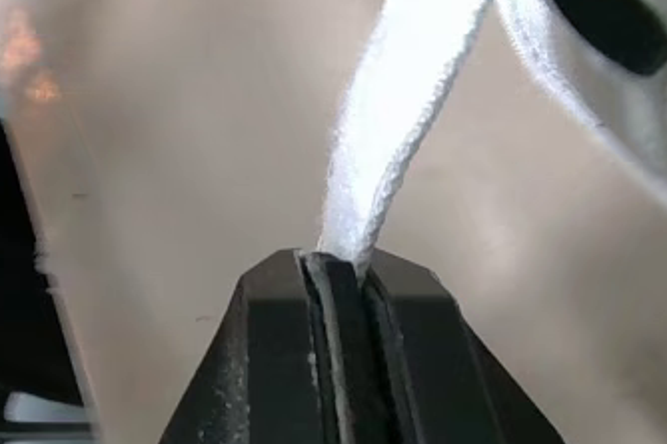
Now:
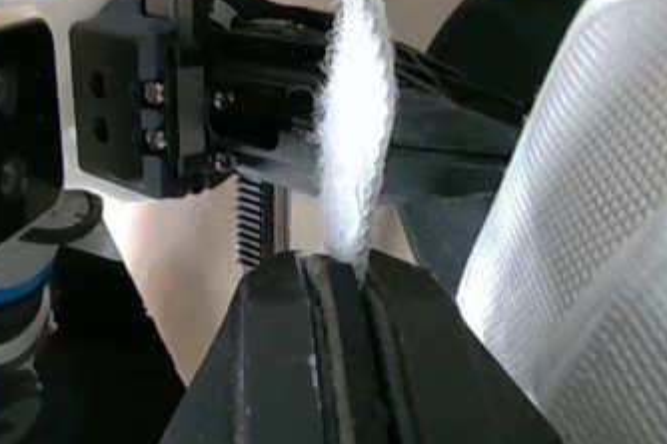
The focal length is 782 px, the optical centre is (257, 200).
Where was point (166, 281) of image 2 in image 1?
[26, 44]
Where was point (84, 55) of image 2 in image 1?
out of view
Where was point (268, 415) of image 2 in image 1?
on the gripper
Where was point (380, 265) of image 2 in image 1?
on the gripper
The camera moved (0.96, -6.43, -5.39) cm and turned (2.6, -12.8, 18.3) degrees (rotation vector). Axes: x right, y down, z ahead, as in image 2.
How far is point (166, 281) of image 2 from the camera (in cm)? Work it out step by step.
In image 1: (26, 44)
Lens distortion: small
With the camera's turn undone = (26, 44) rotated by (-2.6, 12.8, -18.3) degrees = (176, 135)
Disparity in y = 135 - 281 = -146 px
Pixels from centre = 135 - 200 = -65 px
Depth = (focal length * move down - pixels from centre * move ahead) / disparity = (782 * (-6.43) - (-65) * (-5.39)) / (-146) = (-5028.26 - 350.35) / (-146) = -5378.61 / (-146) = 36.8 cm
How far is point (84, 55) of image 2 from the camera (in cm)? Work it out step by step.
In image 1: out of view, so can't triangulate
Estimated depth: about 16.5 cm
